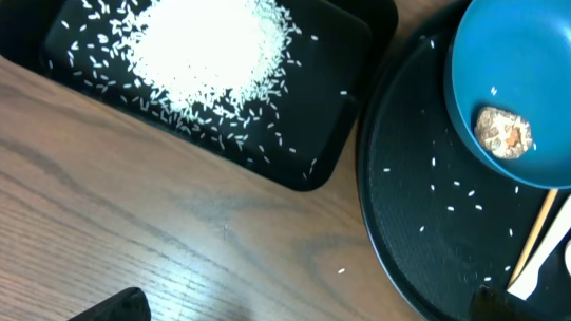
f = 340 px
the white spoon @ (522, 287) offset left or right ... 21 cm to the right
the shallow black rectangular tray @ (351, 19) offset left or right ... 4 cm to the right
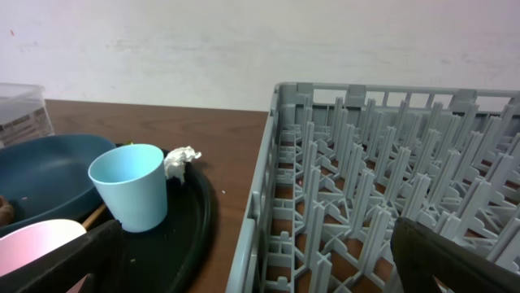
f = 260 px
the large dark blue bowl @ (47, 188) offset left or right ... 30 cm to the left
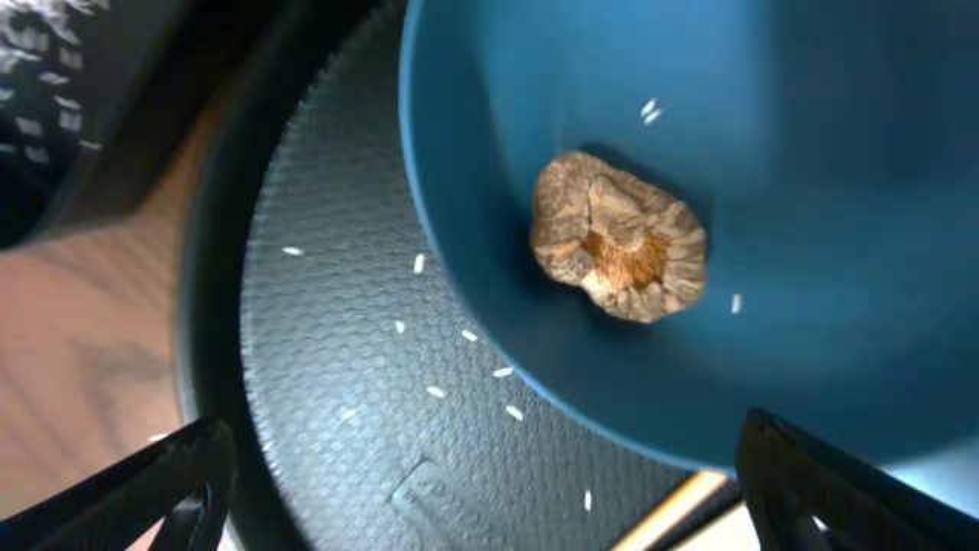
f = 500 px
the dark blue bowl @ (811, 140) offset left or right ... 11 cm to the right
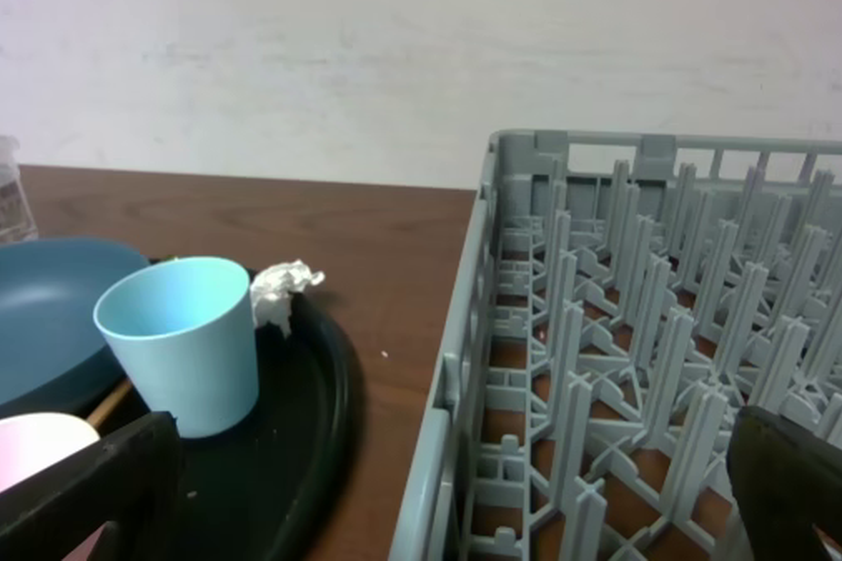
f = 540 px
the large dark blue bowl @ (20, 360) offset left or right ... 30 cm to the left
